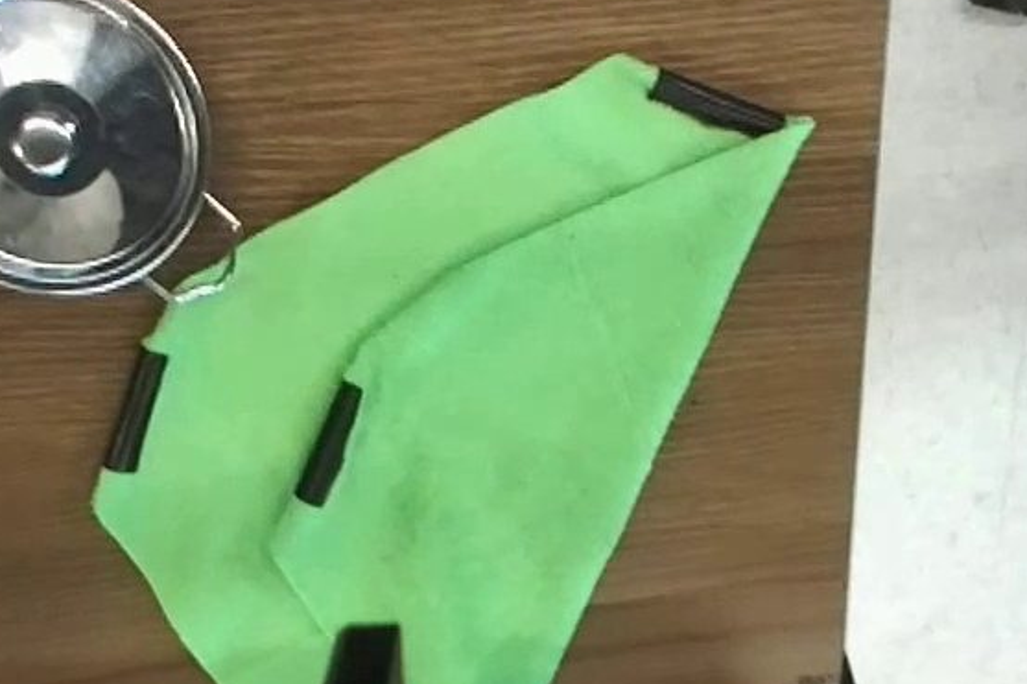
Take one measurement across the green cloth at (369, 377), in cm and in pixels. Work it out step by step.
True size ~ 18.1 cm
Endpoints: (181, 298), (641, 493)
Size in pixels = sqrt((641 - 181)**2 + (493 - 298)**2) = 500 px
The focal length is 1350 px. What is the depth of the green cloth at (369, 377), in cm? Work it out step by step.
Distance = focal length * true size / size in pixels = 1350 * 18.1 / 500 = 48.9 cm
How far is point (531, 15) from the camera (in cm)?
45.0
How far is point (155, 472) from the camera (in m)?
0.497
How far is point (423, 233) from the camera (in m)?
0.475
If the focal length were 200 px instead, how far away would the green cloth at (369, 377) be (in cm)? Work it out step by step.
Distance = focal length * true size / size in pixels = 200 * 18.1 / 500 = 7.2 cm
